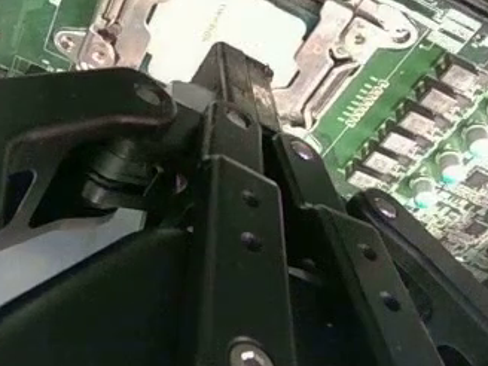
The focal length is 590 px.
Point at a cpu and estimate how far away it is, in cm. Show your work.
Pixel: (203, 18)
Edges: (148, 26), (307, 28)
Span in the image = sqrt((307 - 148)^2 + (28 - 26)^2) = 159 px
Physical span: about 5.0 cm
Depth = focal length * physical span / span in the image = 590 * 5.0 / 159 = 18.6 cm
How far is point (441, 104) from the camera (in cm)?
19.0
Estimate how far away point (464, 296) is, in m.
0.10
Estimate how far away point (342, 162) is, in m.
0.22
